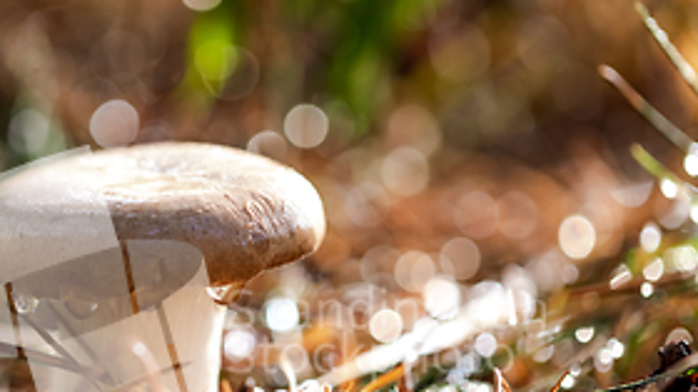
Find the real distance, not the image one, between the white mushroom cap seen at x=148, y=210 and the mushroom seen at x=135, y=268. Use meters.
0.011m
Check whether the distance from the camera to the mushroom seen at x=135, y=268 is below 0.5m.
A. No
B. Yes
B.
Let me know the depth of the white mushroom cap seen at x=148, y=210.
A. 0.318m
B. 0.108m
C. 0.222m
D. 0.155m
C.
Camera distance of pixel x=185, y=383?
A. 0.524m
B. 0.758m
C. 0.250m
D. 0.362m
C.
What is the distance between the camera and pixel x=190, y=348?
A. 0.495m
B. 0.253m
B.
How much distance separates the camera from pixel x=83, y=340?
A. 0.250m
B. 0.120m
A.
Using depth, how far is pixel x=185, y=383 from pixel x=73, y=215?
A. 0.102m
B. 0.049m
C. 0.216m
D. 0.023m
B.
